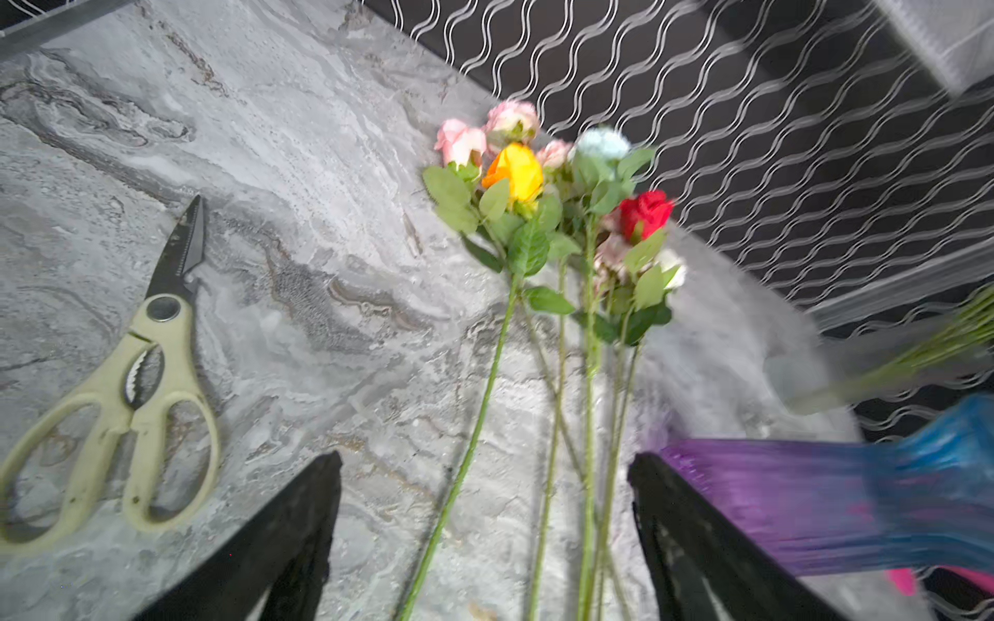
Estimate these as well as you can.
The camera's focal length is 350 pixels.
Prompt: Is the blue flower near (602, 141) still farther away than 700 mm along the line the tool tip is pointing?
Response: no

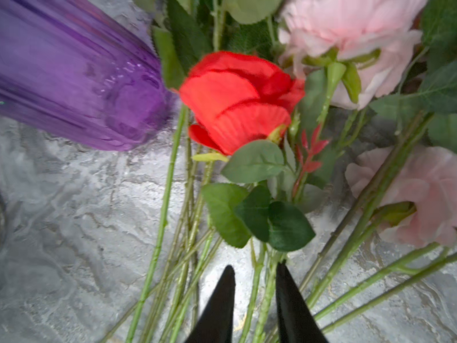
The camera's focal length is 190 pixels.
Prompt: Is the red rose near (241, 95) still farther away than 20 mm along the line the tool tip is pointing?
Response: yes

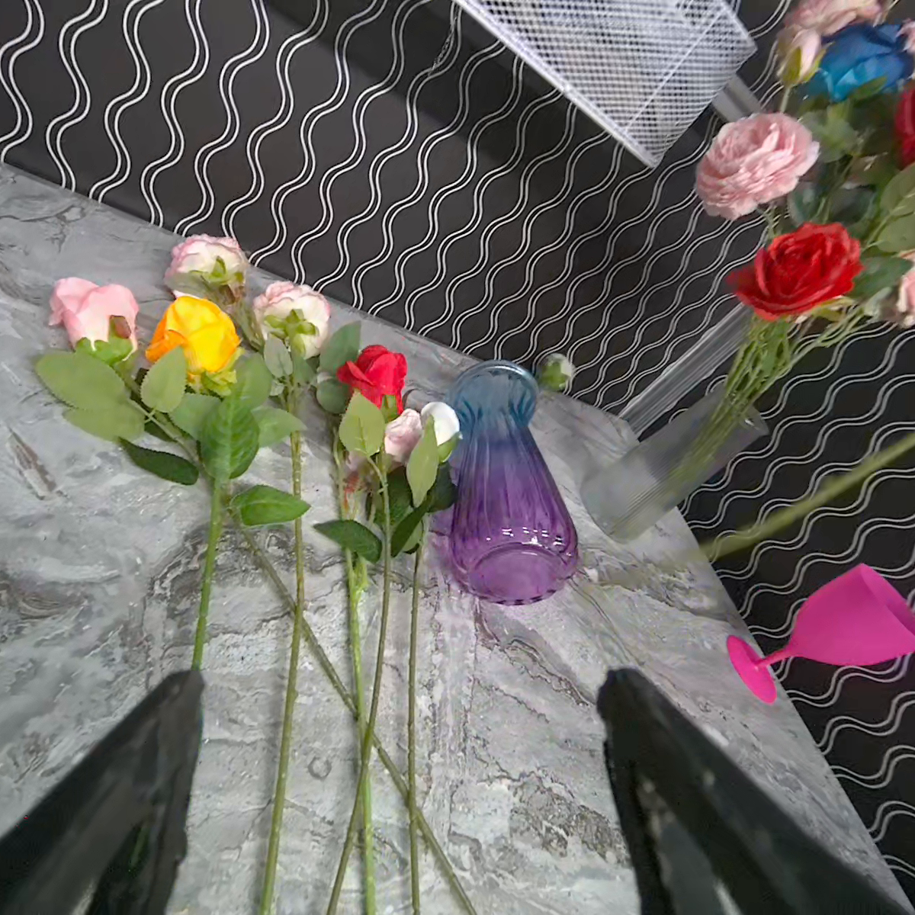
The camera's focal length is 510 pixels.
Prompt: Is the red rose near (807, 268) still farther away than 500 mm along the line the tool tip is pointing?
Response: no

